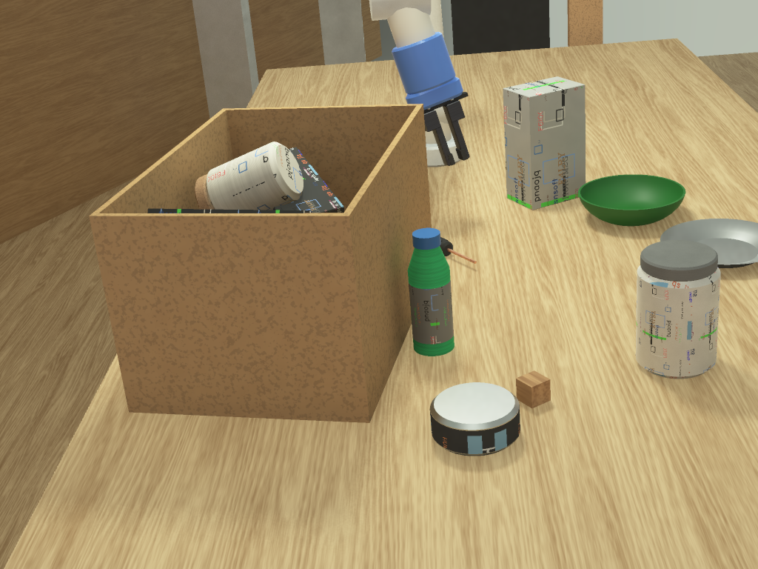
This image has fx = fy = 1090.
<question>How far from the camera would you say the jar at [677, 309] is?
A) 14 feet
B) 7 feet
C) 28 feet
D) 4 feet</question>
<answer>D</answer>
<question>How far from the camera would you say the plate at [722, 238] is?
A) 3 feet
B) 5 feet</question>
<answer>B</answer>
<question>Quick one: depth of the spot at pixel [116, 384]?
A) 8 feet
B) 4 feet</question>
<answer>B</answer>
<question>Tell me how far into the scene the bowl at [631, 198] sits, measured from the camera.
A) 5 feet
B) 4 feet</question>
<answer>A</answer>
